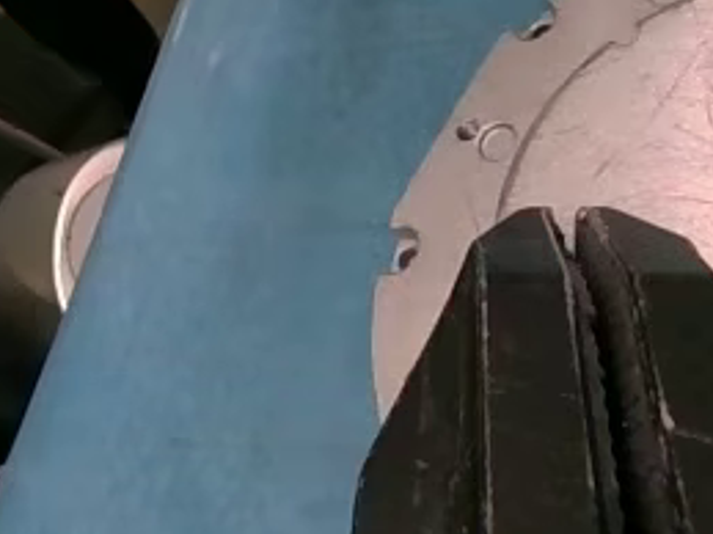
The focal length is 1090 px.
Checking: how far is the point at (1, 249) from my camera right now? [centimeters] No need to be exact.
Answer: approx. 37 centimetres
How far is the point at (155, 359) from where the picture was taken? [centimeters] No need to be exact.
Answer: approx. 20 centimetres
distance from camera to the point at (315, 1)? [centimeters] No need to be exact.
Answer: approx. 22 centimetres
Give me the depth of the point at (103, 507). [centimeters] No need to be exact.
Answer: approx. 20 centimetres
